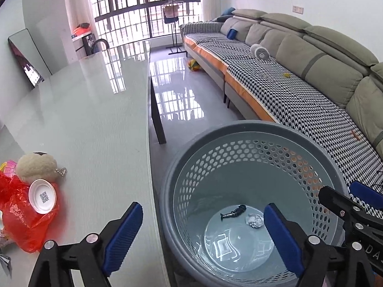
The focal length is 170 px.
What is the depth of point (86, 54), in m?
2.03
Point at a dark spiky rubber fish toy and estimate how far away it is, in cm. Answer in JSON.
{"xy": [233, 212], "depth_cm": 43.5}
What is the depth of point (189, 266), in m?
0.14
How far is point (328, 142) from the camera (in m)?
0.61
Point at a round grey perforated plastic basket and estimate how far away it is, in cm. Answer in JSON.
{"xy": [292, 142], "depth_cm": 26.7}
